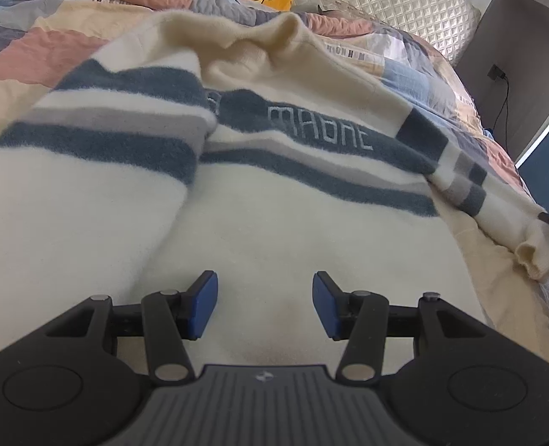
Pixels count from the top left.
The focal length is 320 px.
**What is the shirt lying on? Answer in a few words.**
Patterned bedding

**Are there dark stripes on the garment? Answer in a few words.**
Yes, dark blue stripes

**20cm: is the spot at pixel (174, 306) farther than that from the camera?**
No.

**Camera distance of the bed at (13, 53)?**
Along the camera's viewing axis, the bed at (13, 53) is 28.2cm out.

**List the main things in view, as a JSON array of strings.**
["striped long-sleeved shirt", "patterned bedding", "black gripper"]

